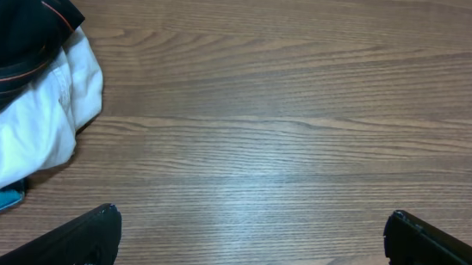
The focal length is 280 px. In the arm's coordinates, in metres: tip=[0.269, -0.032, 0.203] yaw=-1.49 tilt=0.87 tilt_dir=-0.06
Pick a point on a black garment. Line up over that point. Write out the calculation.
Black garment: at (31, 18)
Going straight down, the gripper lands at: (217, 232)
Error right in the picture ≈ -0.170 m
Error up in the picture ≈ 0.158 m
Picture right, in the arm's axes = (cos(yaw), sin(yaw)) = (cos(-1.49), sin(-1.49)) = (0.081, -0.997)
Picture up, in the arm's axes = (-sin(yaw), cos(yaw)) = (0.997, 0.081)
Move = error right × picture right + error up × picture up = -0.170 × (0.081, -0.997) + 0.158 × (0.997, 0.081) = (0.144, 0.182) m
Target = tip + move = (0.269, -0.032) + (0.144, 0.182) = (0.413, 0.150) m
Distance to move = √(0.144² + 0.182²) = 0.232 m
Lined up already (within 0.02 m)? 0.232 ≥ 0.02, so no
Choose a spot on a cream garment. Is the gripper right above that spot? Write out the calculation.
Cream garment: at (27, 141)
Going straight down, the gripper lands at: (217, 232)
Error right in the picture ≈ -0.171 m
Error up in the picture ≈ 0.068 m
Picture right, in the arm's axes = (cos(yaw), sin(yaw)) = (cos(-1.49), sin(-1.49)) = (0.081, -0.997)
Picture up, in the arm's axes = (-sin(yaw), cos(yaw)) = (0.997, 0.081)
Move = error right × picture right + error up × picture up = -0.171 × (0.081, -0.997) + 0.068 × (0.997, 0.081) = (0.054, 0.176) m
Target = tip + move = (0.269, -0.032) + (0.054, 0.176) = (0.323, 0.144) m
Distance to move = √(0.054² + 0.176²) = 0.184 m
Lined up (within 0.02 m)? 0.184 ≥ 0.02, so no
